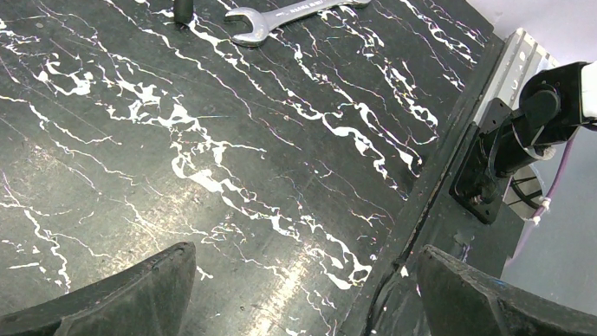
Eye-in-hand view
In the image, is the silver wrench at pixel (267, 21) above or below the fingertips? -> Above.
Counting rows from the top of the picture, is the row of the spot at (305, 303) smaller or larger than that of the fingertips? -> Larger.
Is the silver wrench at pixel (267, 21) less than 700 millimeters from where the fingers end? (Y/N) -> Y.
